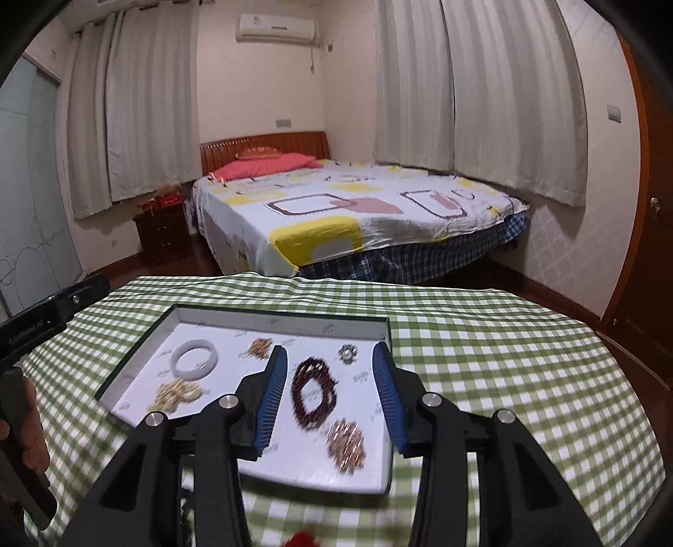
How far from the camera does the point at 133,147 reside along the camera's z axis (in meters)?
1.499

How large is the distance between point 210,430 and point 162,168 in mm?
2518

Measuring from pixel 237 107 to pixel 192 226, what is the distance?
127.6 centimetres

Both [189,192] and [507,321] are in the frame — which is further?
[189,192]

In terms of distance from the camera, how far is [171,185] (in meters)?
1.745

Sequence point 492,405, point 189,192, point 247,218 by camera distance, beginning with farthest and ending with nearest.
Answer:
1. point 189,192
2. point 247,218
3. point 492,405

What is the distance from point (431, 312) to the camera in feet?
1.244

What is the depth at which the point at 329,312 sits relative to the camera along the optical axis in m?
0.364

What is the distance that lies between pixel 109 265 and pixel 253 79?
234.0 cm

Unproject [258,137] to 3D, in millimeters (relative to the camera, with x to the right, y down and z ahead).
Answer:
(-692, -1500, 2171)

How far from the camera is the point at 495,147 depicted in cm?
108.1

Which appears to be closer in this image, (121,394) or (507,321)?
(121,394)

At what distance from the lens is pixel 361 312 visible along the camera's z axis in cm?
36.5

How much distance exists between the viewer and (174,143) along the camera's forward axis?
5.677ft

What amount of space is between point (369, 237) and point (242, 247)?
346 mm

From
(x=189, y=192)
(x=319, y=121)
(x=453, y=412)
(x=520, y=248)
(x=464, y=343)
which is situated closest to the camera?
(x=453, y=412)

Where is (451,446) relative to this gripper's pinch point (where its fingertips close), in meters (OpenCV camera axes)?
(0.033, 0.007, -0.073)

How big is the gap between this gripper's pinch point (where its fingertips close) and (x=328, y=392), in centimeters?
14.7

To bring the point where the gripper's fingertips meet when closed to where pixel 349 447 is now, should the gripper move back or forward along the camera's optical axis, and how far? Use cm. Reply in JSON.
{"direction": "forward", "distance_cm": 6.3}

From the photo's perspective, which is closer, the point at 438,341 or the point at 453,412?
the point at 453,412

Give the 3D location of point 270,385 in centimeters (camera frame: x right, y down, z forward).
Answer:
(-2.2, 3.7, 9.2)

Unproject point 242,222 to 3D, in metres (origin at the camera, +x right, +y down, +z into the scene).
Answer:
(-0.227, -0.176, 0.643)

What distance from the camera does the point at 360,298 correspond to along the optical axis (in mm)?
453

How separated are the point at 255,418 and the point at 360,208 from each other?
0.671 meters

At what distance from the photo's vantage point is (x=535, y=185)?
3.259ft

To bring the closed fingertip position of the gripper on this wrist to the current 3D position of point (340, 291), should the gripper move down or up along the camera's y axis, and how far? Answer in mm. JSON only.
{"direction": "up", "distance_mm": 32}

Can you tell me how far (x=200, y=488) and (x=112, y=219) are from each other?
2.695 m
